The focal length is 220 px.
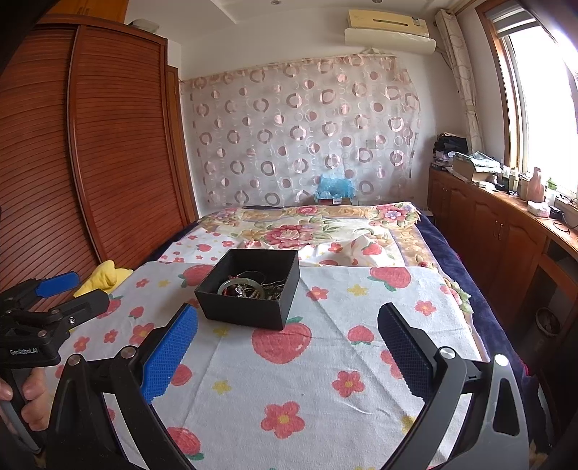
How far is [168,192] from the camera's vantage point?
1215 mm

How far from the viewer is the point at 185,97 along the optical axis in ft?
5.973

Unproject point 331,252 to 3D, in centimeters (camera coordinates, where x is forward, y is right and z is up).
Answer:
(98.9, 19.8, -3.8)

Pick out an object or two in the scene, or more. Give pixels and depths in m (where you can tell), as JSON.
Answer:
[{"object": "cloth", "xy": [307, 380], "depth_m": 0.216}, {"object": "ring-shaped bangle", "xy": [235, 286]}]

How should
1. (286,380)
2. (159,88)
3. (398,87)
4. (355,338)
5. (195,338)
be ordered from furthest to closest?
1. (398,87)
2. (159,88)
3. (195,338)
4. (355,338)
5. (286,380)

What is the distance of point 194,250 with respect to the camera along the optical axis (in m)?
1.036

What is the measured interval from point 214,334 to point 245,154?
6.715 feet

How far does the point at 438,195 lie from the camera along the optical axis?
1.669 m

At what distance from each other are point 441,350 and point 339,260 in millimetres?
877

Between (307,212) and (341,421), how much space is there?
1.328 metres

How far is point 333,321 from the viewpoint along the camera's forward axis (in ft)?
0.961

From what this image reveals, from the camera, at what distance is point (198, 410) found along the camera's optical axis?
181 mm

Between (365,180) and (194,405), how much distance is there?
2124mm

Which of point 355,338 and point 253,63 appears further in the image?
point 253,63

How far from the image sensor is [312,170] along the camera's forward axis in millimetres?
2044

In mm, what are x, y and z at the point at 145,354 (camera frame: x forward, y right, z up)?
(64, -54, -42)

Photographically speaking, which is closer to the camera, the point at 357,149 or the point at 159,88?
the point at 159,88

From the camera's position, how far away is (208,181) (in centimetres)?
222.6
